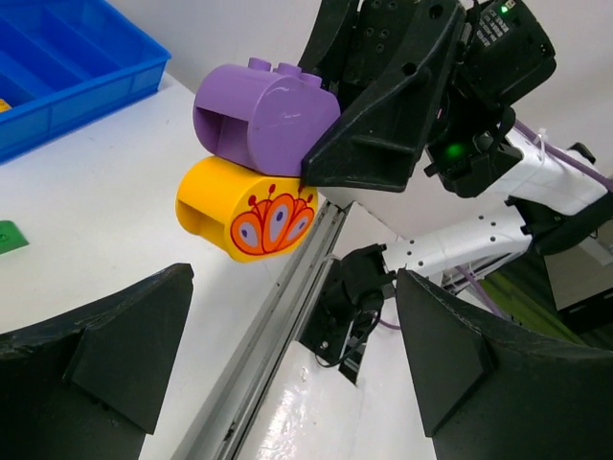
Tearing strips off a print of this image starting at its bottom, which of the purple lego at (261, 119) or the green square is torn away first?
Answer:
The green square.
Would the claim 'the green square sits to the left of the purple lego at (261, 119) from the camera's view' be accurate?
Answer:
Yes.
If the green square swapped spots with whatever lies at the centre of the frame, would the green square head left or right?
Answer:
Right.
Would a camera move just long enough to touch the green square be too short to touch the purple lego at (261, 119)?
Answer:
No.
